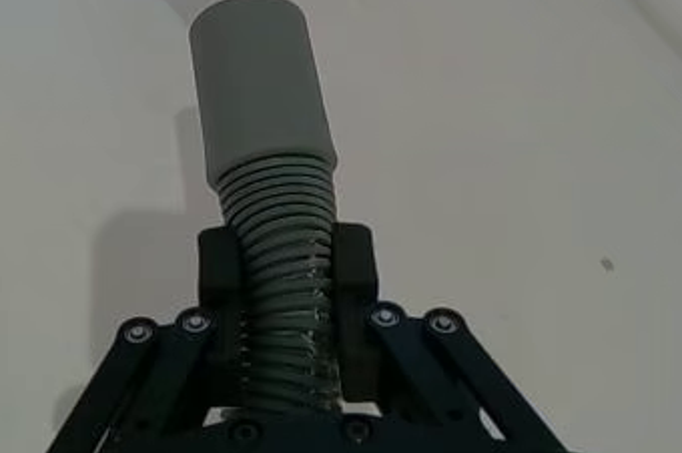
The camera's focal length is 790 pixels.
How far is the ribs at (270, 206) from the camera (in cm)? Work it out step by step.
Real span ≈ 2.4 cm
Edge pixels: (223, 213), (334, 198)
Span in pixels = √((334 − 223)² + (213 − 198)²) = 112 px
Depth = focal length × real span ÷ span in pixels = 790 × 2.4 ÷ 112 = 16.9 cm
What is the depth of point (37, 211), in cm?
26.6
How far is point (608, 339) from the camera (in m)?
0.32
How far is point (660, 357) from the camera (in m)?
0.32
